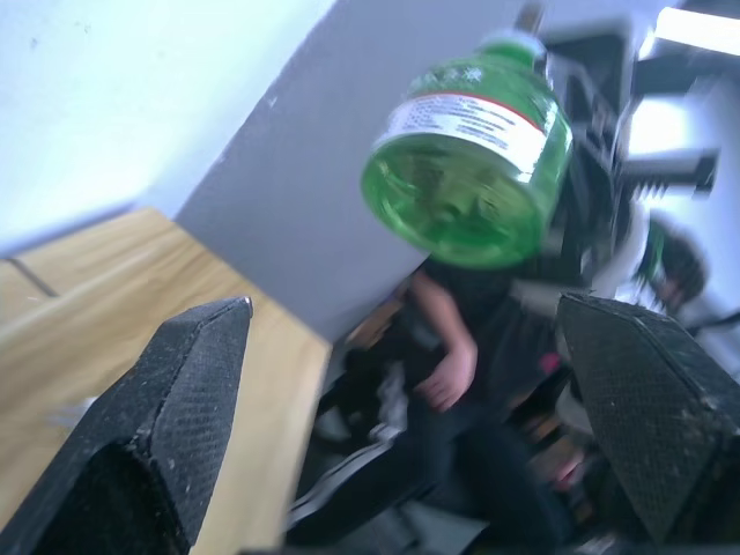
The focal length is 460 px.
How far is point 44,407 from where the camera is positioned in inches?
11.47

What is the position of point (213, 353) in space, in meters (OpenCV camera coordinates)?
(-0.026, 0.014, 0.080)

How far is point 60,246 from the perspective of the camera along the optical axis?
0.406 metres

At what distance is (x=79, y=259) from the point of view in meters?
0.409

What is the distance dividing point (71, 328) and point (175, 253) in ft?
0.590

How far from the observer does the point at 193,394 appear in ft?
0.233

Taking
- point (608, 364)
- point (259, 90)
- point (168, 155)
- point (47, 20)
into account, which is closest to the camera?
point (608, 364)

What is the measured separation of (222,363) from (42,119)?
0.982 ft

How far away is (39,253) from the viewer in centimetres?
38.5

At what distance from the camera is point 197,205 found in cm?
74.8

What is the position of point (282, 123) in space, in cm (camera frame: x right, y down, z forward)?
(-12.5, -23.0, 69.9)

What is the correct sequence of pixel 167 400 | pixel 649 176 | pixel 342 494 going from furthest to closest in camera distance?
1. pixel 342 494
2. pixel 649 176
3. pixel 167 400

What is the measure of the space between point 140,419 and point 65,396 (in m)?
0.306

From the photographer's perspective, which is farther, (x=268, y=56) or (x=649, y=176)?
(x=268, y=56)

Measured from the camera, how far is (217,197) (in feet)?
2.440

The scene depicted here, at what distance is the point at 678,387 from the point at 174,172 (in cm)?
62.2

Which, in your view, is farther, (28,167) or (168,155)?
(168,155)

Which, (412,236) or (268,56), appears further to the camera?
(268,56)

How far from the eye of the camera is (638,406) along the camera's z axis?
75 millimetres

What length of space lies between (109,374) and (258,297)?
0.789 feet

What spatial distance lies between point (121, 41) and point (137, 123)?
108 mm

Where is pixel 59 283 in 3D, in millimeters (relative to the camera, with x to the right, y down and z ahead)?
(-250, 9, 374)

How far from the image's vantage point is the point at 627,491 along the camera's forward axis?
0.076 m
